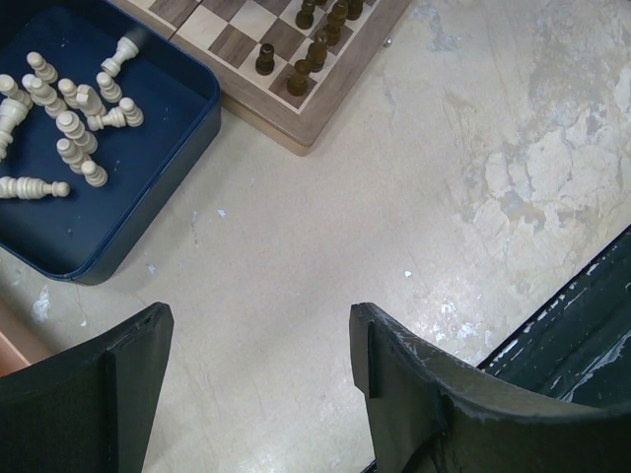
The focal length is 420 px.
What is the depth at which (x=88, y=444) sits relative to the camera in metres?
0.08

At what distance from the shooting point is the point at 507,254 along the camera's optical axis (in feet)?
1.28

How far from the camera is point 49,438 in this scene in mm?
67

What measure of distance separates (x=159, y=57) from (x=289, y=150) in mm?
128

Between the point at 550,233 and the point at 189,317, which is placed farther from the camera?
the point at 550,233

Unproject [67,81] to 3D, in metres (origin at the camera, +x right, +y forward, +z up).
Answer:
(-0.189, 0.310, 0.119)

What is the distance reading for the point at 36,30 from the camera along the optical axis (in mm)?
338

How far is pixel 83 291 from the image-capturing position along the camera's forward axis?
31.3 cm

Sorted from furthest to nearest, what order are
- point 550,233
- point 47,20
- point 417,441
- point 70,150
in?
point 550,233, point 47,20, point 70,150, point 417,441

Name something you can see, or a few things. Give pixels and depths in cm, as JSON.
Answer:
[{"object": "table", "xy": [455, 197], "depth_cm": 39.0}, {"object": "dark blue tray", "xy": [160, 138], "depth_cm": 34.4}]

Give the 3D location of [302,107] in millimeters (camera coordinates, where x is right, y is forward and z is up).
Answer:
(-12, 349, 106)

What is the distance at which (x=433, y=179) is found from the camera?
1.275 ft

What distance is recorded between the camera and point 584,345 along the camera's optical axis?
0.38 meters

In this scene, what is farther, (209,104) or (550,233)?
(550,233)

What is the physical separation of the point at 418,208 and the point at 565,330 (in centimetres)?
16.7

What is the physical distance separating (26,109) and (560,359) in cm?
48.7

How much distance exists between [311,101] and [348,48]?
0.201ft

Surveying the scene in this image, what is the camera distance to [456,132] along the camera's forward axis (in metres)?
0.40
